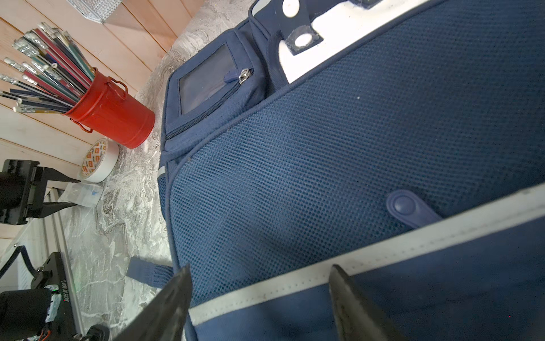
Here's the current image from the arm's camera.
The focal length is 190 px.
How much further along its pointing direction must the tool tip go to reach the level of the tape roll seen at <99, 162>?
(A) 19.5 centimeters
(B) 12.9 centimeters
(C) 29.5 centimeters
(C) 29.5 centimeters
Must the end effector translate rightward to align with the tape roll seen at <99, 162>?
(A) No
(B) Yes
(A) No
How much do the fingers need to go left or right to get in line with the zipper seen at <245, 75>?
Left 1.1 centimeters.
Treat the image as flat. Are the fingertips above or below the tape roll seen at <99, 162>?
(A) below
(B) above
(A) below
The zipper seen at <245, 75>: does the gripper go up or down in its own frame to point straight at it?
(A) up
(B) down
(A) up
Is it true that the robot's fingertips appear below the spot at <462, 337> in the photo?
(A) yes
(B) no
(B) no
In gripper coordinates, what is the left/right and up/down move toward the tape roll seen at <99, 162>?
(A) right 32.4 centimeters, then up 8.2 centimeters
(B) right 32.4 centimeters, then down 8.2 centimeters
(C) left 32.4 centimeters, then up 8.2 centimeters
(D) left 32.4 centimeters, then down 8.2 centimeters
(D) left 32.4 centimeters, then down 8.2 centimeters
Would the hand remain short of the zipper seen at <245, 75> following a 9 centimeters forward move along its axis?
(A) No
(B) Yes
(B) Yes
